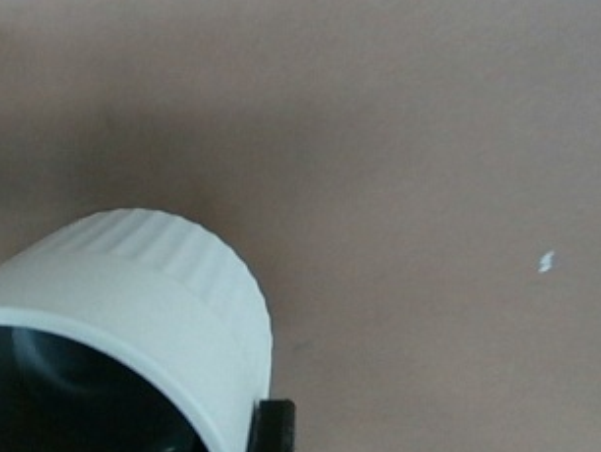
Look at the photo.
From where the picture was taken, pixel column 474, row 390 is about 0.244 meters away.
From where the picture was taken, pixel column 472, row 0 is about 0.208 meters away.
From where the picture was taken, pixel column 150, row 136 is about 0.227 meters away.
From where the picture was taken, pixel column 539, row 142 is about 0.218 meters away.
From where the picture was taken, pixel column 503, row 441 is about 0.249 meters away.
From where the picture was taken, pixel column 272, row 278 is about 0.238 meters away.
